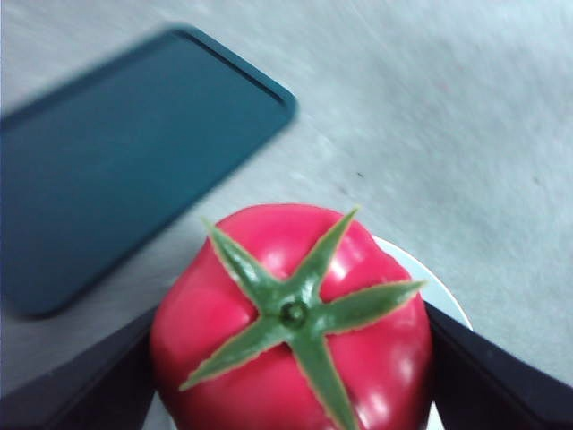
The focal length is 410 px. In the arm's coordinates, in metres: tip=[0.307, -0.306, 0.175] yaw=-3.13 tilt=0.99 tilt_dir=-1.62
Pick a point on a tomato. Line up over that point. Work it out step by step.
Tomato: at (380, 357)
Where the gripper would land: (296, 313)
Offset right in the picture ≈ 0.019 m
Offset up in the picture ≈ -0.018 m
Picture right, in the arm's axes = (cos(yaw), sin(yaw)) = (cos(-3.13), sin(-3.13)) = (-1.000, -0.012)
Picture up, in the arm's axes = (-sin(yaw), cos(yaw)) = (0.012, -1.000)
Move = offset right · picture right + offset up · picture up = 0.019 · (-1.000, -0.012) + (-0.018) · (0.012, -1.000) = (-0.019, 0.018) m
Target = tip + move = (0.307, -0.306) + (-0.019, 0.018) = (0.288, -0.288) m
Length of the move = √((-0.019)² + 0.018²) = 0.026 m
Lined up before moving (within 0.02 m)? 0.026 ≥ 0.02, so no
